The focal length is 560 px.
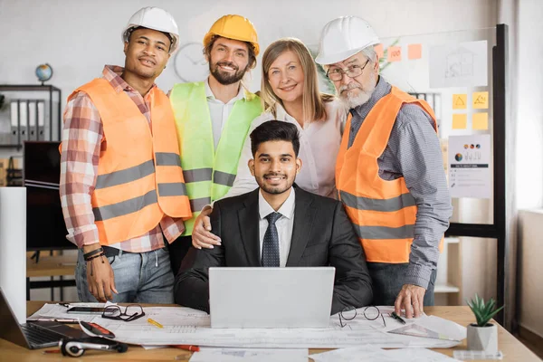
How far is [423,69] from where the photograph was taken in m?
3.43

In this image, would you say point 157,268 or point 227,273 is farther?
point 157,268

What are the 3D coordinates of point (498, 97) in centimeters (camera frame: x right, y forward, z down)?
(133, 329, -49)

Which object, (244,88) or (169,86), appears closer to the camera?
(244,88)

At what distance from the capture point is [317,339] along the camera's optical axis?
1.54 metres

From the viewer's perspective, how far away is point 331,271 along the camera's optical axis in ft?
5.00

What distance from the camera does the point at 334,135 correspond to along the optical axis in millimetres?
2756

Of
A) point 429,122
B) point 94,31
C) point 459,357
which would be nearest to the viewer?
point 459,357

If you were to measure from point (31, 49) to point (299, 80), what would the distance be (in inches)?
116

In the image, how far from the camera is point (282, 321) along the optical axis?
1.61 m

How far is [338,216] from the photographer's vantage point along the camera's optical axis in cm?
226

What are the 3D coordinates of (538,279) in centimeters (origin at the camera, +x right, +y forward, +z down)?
(183, 383, 67)

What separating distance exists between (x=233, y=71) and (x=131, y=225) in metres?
0.92

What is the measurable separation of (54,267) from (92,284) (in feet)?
4.67

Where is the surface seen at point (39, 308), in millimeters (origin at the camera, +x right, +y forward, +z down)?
(-799, 1925, 438)

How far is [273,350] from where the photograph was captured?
1457mm

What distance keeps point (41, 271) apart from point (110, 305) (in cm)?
177

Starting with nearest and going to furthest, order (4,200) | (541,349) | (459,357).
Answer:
(459,357) → (4,200) → (541,349)

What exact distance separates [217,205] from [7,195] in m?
0.88

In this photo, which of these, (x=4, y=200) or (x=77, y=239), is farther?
(x=77, y=239)

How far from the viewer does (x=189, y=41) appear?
4.71m

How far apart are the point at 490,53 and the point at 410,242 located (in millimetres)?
1633

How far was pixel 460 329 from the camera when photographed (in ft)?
5.34
